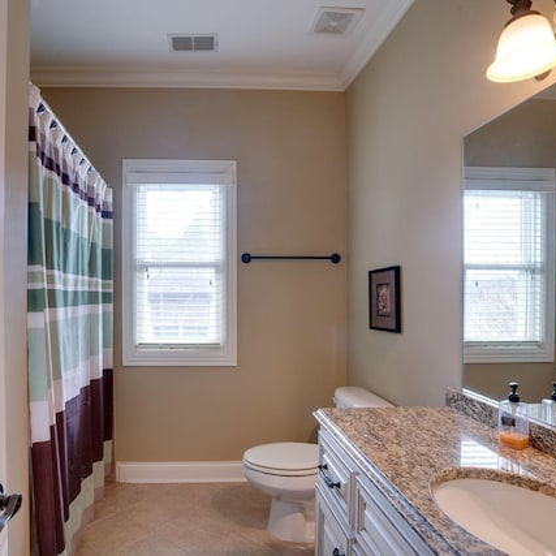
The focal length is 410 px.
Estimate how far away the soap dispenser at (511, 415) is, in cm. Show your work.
Endpoints: (513, 381), (513, 449)
Real span: about 20.3 cm
Span in pixels = 449 - 381 = 68 px
Depth = focal length * real span / span in pixels = 410 * 20.3 / 68 = 122.4 cm
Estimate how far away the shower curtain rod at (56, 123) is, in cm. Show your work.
Endpoints: (29, 82), (91, 170)
Real span: about 43.0 cm
Span in pixels = sqrt((91 - 29)^2 + (170 - 82)^2) = 108 px
Depth = focal length * real span / span in pixels = 410 * 43.0 / 108 = 163.2 cm
